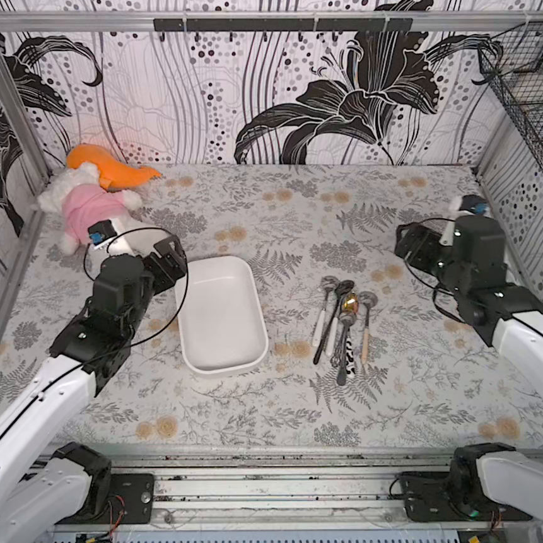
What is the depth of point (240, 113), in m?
1.149
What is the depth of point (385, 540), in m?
0.720
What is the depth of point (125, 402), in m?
0.860
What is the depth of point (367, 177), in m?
1.224
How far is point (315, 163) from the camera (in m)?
1.269
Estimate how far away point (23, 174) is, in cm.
118.8
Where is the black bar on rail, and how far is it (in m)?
(180, 24), 0.927 m
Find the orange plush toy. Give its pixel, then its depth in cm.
(113, 172), 117.4 cm
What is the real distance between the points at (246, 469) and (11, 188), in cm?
83.0
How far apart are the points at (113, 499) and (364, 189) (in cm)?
86.8
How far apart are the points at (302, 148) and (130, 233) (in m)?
0.675
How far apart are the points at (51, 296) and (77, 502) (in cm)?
48.1
